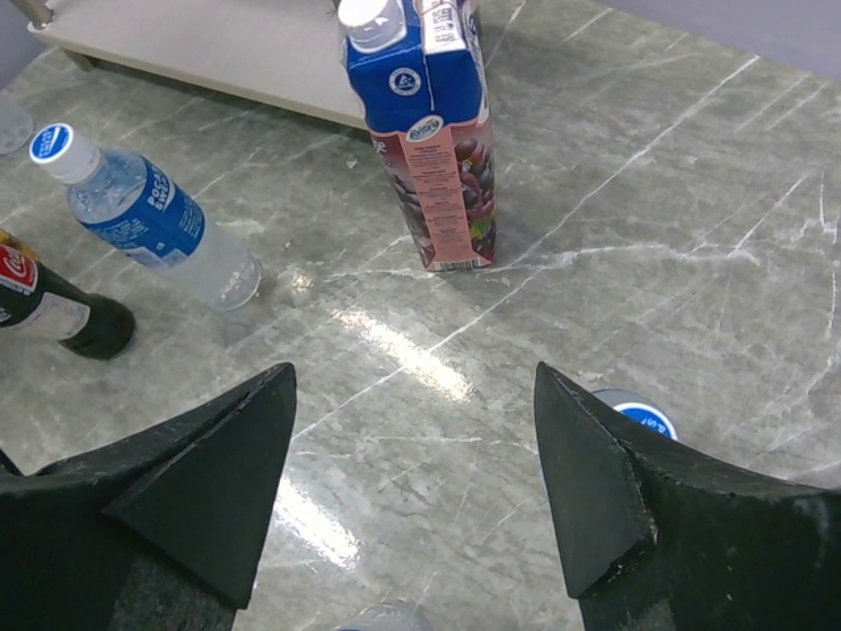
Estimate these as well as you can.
Since the Pocari Sweat bottle at column 121, row 196 won't move, the juice carton at column 413, row 59 must go to the left in the image to meet it.
Horizontal side of the cola bottle at column 42, row 305 where the fingertips appear: right
Toward the cola bottle at column 42, row 305, the juice carton at column 413, row 59 must move in the image in this vertical direction: down.
In terms of distance from the viewer, the juice carton at column 413, row 59 is, compared with the cola bottle at column 42, row 305, closer.
Looking at the image, the juice carton at column 413, row 59 is positioned relative to the Pocari Sweat bottle at column 121, row 196 in this vertical direction: up.
